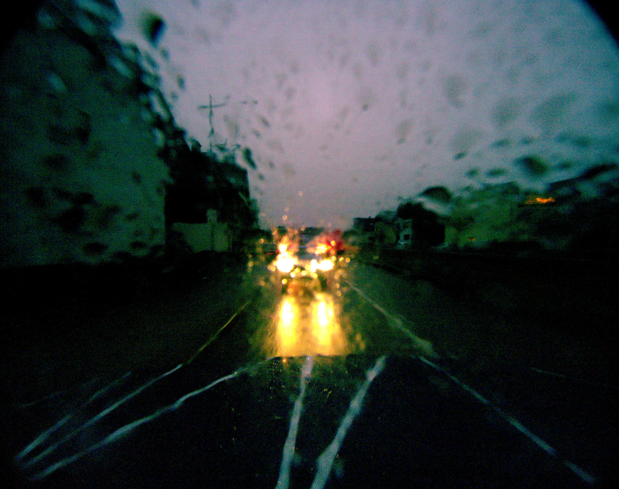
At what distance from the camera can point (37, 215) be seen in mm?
6267

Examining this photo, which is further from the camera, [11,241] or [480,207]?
[480,207]

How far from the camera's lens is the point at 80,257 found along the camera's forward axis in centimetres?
740

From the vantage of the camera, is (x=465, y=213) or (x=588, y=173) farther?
(x=465, y=213)

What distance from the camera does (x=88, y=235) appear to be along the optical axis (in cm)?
760

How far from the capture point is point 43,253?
637 centimetres

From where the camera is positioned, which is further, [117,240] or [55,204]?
[117,240]

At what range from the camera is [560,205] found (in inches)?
964

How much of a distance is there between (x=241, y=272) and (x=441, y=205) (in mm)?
43577

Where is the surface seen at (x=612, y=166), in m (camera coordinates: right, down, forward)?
(25.62, -6.85, 18.47)

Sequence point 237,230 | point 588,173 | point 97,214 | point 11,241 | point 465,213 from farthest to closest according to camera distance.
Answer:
point 465,213
point 588,173
point 237,230
point 97,214
point 11,241

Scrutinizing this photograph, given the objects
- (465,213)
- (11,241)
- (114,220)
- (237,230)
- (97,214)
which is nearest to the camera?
(11,241)

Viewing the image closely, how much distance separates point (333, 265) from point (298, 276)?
8.88 metres

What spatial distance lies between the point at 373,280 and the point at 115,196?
11.3 meters

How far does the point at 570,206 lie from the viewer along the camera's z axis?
78.6 ft

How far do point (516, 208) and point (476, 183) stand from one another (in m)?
6.08

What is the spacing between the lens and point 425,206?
147ft

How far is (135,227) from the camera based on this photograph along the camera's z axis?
962cm

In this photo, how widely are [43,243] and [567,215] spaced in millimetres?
40352

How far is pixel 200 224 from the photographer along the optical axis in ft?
63.5

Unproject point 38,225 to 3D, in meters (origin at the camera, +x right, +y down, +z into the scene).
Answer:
(-7.85, -0.62, 6.27)

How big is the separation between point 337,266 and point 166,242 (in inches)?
431

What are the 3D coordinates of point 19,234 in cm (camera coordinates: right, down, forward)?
(-786, -33, 587)
